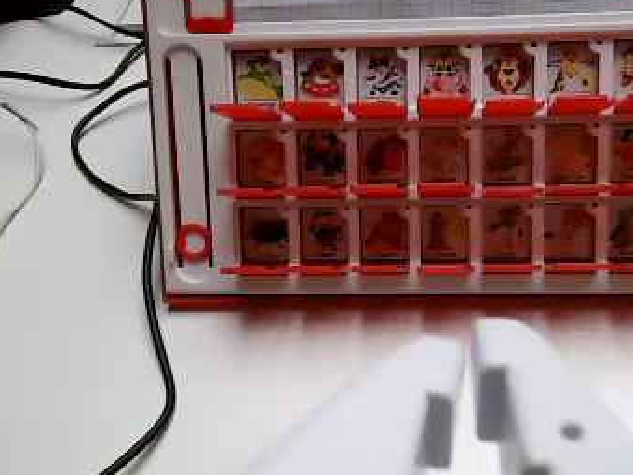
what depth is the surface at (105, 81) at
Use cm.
about 51.3 centimetres
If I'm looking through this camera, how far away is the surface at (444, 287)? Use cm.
about 32.2 centimetres
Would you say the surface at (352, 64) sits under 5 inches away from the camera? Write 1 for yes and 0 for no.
0
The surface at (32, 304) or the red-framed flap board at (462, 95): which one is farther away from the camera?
the surface at (32, 304)
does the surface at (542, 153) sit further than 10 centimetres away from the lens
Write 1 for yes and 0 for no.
1
